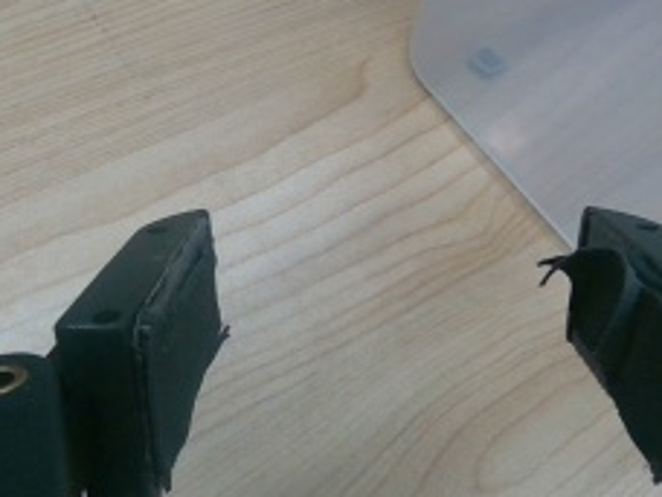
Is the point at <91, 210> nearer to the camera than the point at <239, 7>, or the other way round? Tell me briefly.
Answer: I'd say the point at <91, 210>.
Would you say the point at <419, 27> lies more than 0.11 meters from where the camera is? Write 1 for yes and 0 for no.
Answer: 1
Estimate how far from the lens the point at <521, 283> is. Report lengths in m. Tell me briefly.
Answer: Depth: 0.176 meters.
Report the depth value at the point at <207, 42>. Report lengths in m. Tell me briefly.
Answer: That's 0.215 meters.
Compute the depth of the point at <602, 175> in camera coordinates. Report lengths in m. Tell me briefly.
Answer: Its depth is about 0.162 meters.
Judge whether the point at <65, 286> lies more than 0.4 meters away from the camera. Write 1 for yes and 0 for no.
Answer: 0
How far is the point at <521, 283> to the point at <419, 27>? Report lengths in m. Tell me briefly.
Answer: Around 0.088 meters, point to point.
